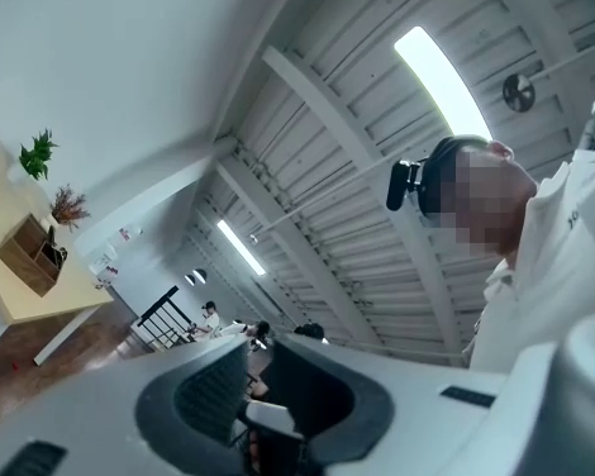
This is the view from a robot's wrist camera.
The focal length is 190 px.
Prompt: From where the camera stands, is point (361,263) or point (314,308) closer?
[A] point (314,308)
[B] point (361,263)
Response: [B] point (361,263)

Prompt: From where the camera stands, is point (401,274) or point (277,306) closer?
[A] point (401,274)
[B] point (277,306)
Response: [A] point (401,274)

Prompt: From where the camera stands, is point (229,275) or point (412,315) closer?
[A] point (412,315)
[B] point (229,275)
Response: [A] point (412,315)

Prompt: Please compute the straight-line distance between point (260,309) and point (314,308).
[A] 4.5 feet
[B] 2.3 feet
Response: [A] 4.5 feet

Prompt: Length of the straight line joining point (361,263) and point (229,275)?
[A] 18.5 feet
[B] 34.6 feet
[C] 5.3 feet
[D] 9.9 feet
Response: [D] 9.9 feet

